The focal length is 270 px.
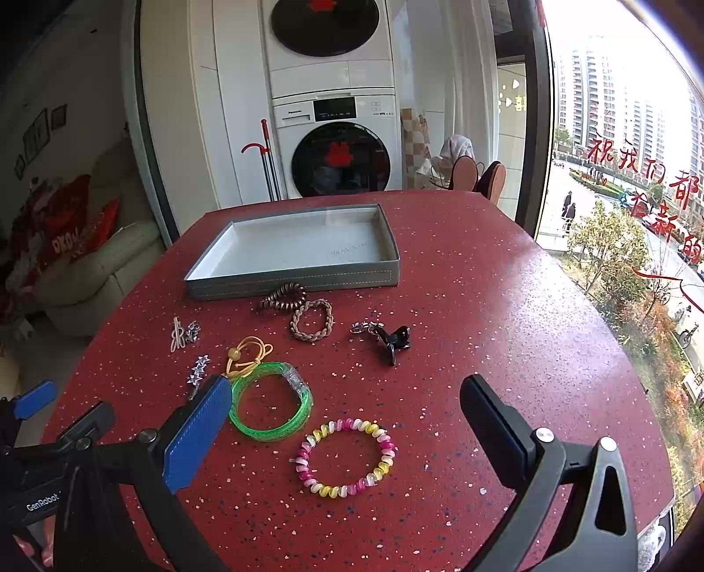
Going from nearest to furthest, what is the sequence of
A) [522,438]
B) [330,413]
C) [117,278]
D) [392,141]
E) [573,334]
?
[522,438]
[330,413]
[573,334]
[117,278]
[392,141]

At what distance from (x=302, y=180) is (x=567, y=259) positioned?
1.91m

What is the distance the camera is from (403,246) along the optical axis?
415 millimetres

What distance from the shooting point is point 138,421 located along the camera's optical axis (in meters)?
0.20

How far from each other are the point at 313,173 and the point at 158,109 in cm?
85.4

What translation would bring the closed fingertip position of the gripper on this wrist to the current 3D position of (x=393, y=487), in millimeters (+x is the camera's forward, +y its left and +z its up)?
(26, -33, -95)

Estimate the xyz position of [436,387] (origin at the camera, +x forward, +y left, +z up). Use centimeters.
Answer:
(21.8, -8.0, -7.6)

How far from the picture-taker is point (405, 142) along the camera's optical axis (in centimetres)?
122.2

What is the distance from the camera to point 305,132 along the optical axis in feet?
3.69

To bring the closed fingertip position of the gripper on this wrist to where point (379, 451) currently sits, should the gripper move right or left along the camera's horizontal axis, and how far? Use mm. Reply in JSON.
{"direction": "right", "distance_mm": 25}

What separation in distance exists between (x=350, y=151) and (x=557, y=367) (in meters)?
1.28

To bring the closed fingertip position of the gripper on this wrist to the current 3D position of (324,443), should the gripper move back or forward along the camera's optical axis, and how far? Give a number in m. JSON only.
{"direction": "forward", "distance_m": 0.059}

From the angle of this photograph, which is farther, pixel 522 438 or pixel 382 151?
pixel 382 151

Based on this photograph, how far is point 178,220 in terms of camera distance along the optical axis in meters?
1.09

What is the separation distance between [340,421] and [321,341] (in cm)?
9.6

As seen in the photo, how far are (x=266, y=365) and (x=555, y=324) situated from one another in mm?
325

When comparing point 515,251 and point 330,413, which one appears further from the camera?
point 515,251

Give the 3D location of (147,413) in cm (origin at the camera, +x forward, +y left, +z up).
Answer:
(20.7, 20.4, -11.7)

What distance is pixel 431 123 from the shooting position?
118.4 cm

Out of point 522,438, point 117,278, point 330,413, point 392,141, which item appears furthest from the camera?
point 392,141

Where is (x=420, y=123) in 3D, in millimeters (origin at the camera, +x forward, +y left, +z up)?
(1160, -401, 926)

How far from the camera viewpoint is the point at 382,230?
44.9 centimetres

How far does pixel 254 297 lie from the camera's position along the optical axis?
0.34 metres

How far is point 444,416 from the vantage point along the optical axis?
195 mm

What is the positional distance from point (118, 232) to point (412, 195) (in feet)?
4.07

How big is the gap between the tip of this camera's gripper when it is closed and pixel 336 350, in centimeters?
13.5

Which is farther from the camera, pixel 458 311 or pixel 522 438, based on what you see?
pixel 458 311
